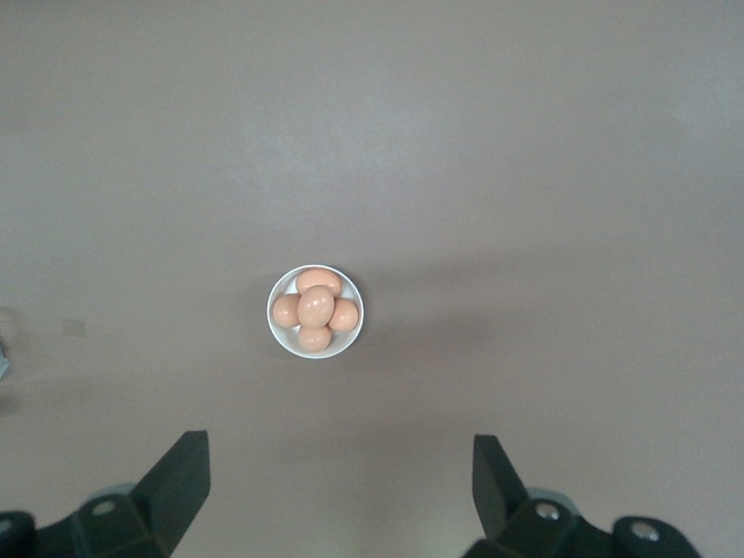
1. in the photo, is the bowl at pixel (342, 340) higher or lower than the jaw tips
In the photo, the bowl at pixel (342, 340) appears higher than the jaw tips.
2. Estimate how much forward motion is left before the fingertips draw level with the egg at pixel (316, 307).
Still 38.0 cm.
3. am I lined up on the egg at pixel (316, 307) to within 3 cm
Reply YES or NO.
NO
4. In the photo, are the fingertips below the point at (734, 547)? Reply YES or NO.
NO.
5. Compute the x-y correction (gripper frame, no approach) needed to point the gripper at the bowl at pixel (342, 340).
Go 2.7 cm to the left and 6.2 cm down.
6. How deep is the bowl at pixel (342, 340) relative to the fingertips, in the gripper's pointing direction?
40.3 cm from the fingertips.
